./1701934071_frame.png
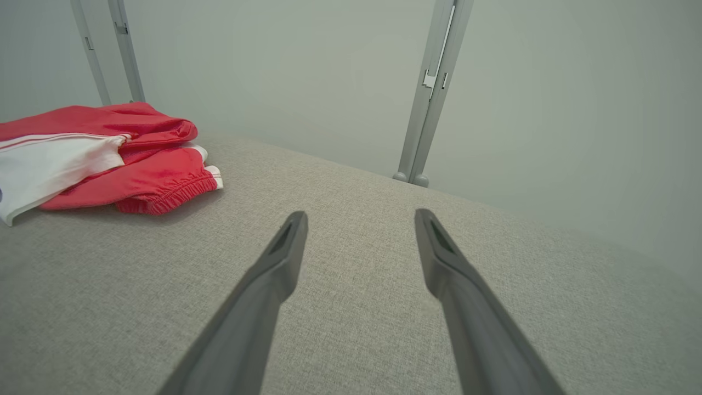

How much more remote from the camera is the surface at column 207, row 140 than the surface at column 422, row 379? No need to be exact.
roughly 27 cm
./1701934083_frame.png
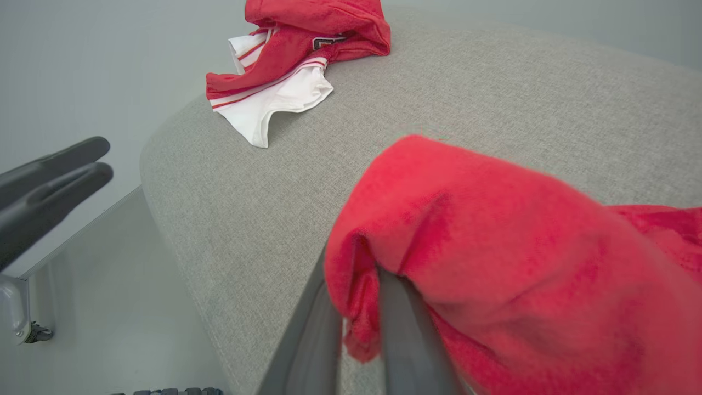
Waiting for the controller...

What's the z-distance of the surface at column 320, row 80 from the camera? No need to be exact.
roughly 30 cm
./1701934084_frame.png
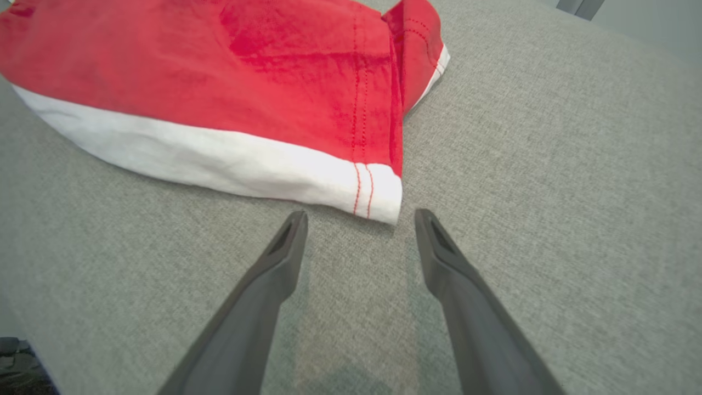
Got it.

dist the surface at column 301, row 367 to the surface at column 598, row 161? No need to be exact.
roughly 16 cm
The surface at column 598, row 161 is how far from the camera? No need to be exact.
roughly 13 cm
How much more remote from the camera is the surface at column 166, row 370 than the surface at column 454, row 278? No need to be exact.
roughly 3 cm
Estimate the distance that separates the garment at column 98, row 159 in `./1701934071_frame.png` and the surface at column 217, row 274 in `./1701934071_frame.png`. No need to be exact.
roughly 22 cm
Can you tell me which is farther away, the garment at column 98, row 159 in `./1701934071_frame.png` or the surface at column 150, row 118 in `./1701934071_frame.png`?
the surface at column 150, row 118 in `./1701934071_frame.png`
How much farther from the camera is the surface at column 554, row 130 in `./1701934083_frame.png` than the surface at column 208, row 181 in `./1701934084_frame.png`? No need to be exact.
8 cm
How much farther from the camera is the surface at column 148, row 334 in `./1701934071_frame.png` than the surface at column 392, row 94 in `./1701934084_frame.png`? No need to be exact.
5 cm
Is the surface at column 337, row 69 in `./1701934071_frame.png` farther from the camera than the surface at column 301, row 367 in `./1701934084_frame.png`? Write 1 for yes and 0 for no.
1
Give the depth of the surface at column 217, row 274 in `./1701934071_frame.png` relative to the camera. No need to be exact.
roughly 22 cm
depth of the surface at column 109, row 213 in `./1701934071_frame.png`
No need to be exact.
roughly 26 cm
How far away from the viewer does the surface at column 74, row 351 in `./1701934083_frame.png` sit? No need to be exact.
roughly 53 cm
